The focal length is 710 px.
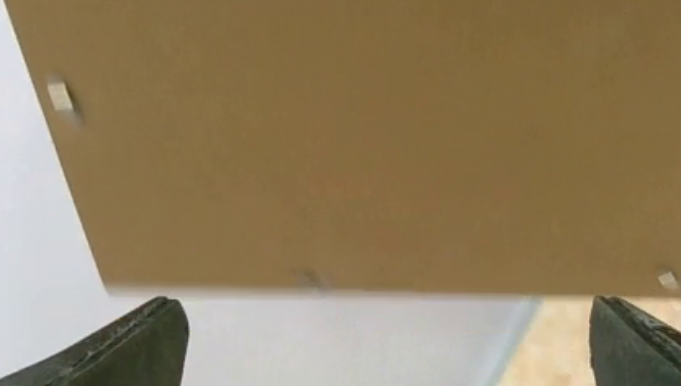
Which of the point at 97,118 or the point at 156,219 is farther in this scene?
the point at 156,219

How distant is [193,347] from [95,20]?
44.1 centimetres

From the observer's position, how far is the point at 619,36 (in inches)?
10.34

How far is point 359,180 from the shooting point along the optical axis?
0.315 m

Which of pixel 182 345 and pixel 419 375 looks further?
pixel 419 375

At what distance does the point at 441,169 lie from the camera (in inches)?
12.21

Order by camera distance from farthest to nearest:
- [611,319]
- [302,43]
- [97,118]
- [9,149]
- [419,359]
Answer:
[419,359] > [9,149] > [97,118] > [302,43] > [611,319]

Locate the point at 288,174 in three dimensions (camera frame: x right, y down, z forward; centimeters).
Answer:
(-2.2, -0.8, 31.2)

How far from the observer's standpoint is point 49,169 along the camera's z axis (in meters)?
0.599

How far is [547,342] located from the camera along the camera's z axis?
72.7 cm

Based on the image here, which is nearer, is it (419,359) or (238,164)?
(238,164)

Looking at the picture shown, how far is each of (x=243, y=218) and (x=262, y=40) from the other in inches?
3.74

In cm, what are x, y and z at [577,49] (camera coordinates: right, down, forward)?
(9.0, -5.4, 26.7)

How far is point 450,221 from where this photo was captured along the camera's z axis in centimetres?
33.4

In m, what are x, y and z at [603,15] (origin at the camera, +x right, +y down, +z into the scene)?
(0.097, -0.065, 0.257)

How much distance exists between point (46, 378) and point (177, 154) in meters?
0.211

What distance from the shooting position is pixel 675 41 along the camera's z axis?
264mm

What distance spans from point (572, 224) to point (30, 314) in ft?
1.509

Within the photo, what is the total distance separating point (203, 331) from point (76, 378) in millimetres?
570

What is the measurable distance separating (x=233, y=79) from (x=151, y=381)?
16.9cm

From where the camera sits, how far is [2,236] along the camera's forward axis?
0.588 m

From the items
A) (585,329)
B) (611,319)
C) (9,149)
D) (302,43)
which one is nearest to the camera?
(611,319)

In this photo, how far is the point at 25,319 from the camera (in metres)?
0.596
